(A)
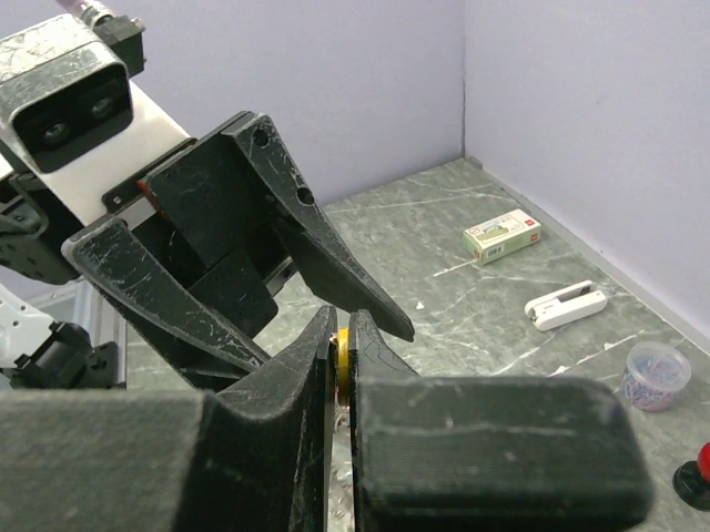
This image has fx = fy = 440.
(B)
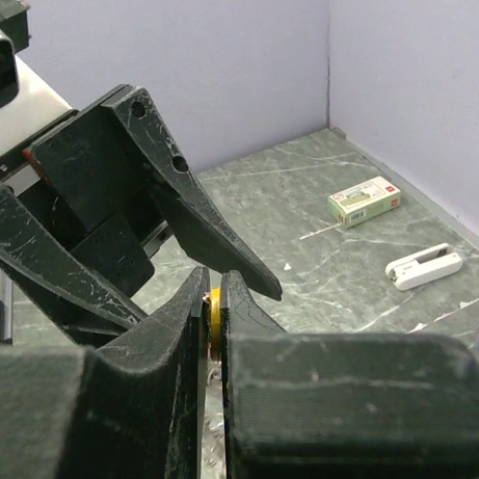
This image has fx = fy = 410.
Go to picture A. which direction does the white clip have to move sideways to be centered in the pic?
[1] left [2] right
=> 1
